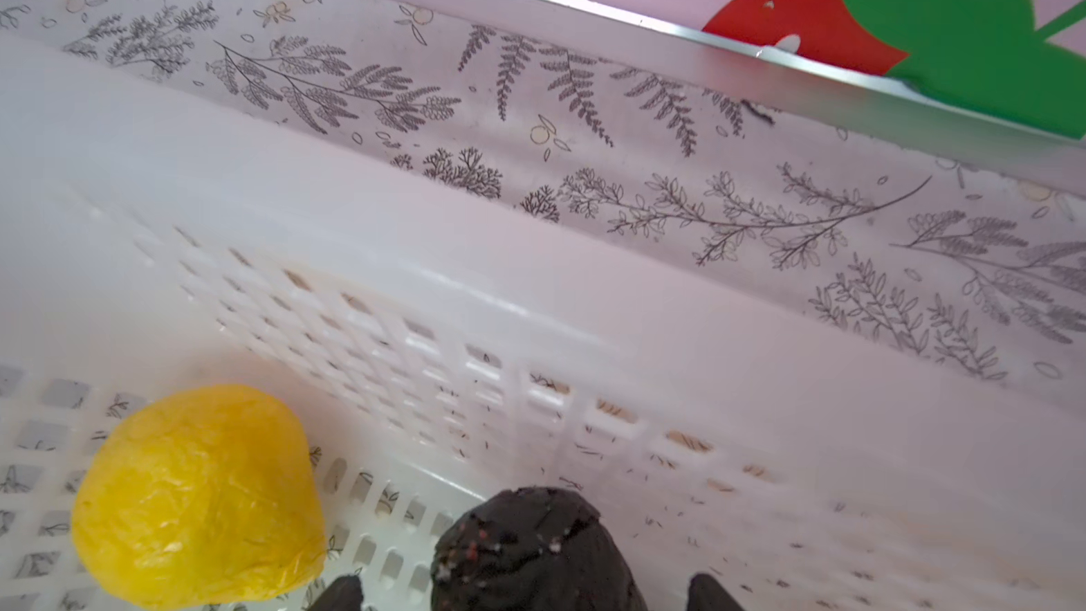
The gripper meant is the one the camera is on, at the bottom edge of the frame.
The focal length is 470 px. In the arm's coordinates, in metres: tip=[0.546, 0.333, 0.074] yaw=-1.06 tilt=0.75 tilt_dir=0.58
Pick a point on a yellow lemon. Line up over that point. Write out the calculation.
Yellow lemon: pixel (196, 522)
Going straight down, the gripper lands at: (519, 605)
Gap right in the image ≈ -0.072 m
Gap up in the image ≈ 0.015 m
Image right, in the arm's axes = (cos(yaw), sin(yaw)) = (cos(-1.06), sin(-1.06)) = (0.489, -0.872)
Image up, in the arm's axes = (-sin(yaw), cos(yaw)) = (0.872, 0.489)
Move = gap right * image right + gap up * image up = -0.072 * (0.489, -0.872) + 0.015 * (0.872, 0.489) = (-0.022, 0.070) m
Goal = tip + move = (0.546, 0.333) + (-0.022, 0.070) = (0.524, 0.403) m
Length of the move = sqrt((-0.022)^2 + 0.070^2) = 0.073 m
Lined up before moving (within 0.02 m)? 0.073 >= 0.02, so no
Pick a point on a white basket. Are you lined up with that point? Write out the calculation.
White basket: pixel (118, 245)
Going straight down, the gripper lands at: (519, 605)
Gap right in the image ≈ -0.080 m
Gap up in the image ≈ 0.066 m
Image right, in the arm's axes = (cos(yaw), sin(yaw)) = (cos(-1.06), sin(-1.06)) = (0.489, -0.872)
Image up, in the arm's axes = (-sin(yaw), cos(yaw)) = (0.872, 0.489)
Move = gap right * image right + gap up * image up = -0.080 * (0.489, -0.872) + 0.066 * (0.872, 0.489) = (0.018, 0.102) m
Goal = tip + move = (0.546, 0.333) + (0.018, 0.102) = (0.564, 0.435) m
Length of the move = sqrt(0.018^2 + 0.102^2) = 0.104 m
Lined up (within 0.02 m)? 0.104 >= 0.02, so no
